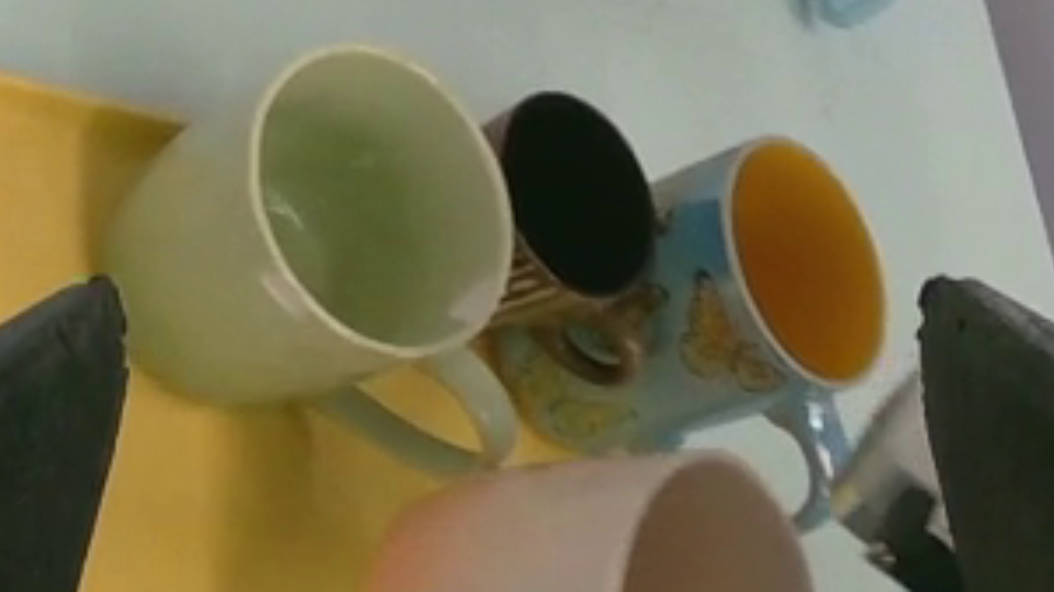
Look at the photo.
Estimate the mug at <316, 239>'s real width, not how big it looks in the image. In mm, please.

112

